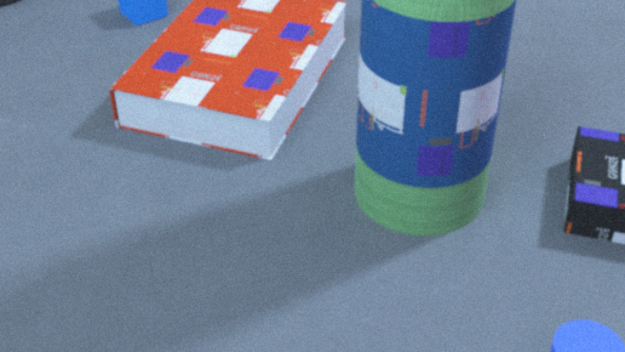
* **line length the point at column 70, row 305 to the book @ column 231, row 68 (millimetres):** 217
* **the point at column 418, row 55 z-depth (millimetres):** 473
* **camera range to the point at column 70, row 305 (millimetres):** 512
